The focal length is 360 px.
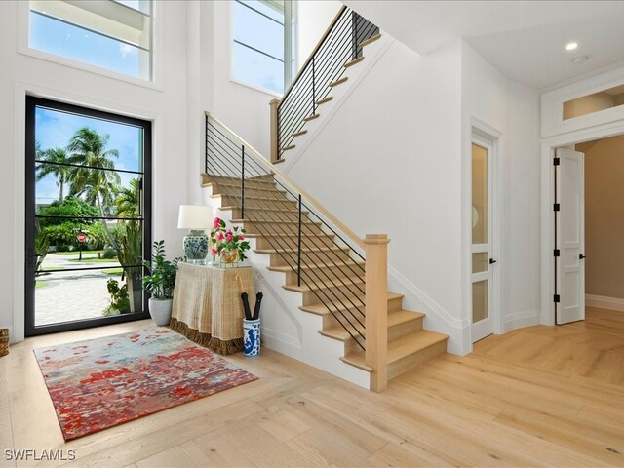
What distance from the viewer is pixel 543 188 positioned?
442cm

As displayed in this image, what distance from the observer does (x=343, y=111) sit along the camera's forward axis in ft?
14.4

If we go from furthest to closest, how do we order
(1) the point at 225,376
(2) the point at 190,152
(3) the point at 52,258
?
(2) the point at 190,152 → (3) the point at 52,258 → (1) the point at 225,376

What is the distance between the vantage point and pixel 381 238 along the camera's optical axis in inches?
103

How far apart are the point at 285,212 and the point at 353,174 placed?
104cm

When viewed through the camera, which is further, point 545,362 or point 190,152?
point 190,152

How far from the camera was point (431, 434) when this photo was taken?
205cm

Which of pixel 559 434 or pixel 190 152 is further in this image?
pixel 190 152

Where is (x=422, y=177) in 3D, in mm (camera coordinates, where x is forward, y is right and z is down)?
(3598, 1113, -564)

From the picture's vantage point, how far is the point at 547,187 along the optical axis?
4.40m

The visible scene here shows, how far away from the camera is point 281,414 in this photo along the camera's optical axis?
7.39 ft

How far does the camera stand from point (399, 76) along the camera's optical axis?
12.5 feet

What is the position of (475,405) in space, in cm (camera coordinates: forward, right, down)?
(239, 109, 114)

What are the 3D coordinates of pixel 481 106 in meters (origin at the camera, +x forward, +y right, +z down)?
(3.62, 1.71, -1.29)

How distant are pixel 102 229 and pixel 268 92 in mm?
3555

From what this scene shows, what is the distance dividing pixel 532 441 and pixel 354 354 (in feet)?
4.15

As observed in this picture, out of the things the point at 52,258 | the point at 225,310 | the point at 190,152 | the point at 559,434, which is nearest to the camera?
the point at 559,434

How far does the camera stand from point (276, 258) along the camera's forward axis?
11.9 feet

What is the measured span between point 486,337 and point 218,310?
2.82m

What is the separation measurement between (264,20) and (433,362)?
20.6ft

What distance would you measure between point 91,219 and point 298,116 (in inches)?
129

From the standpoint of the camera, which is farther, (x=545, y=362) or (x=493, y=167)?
(x=493, y=167)

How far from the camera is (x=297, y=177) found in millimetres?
5008
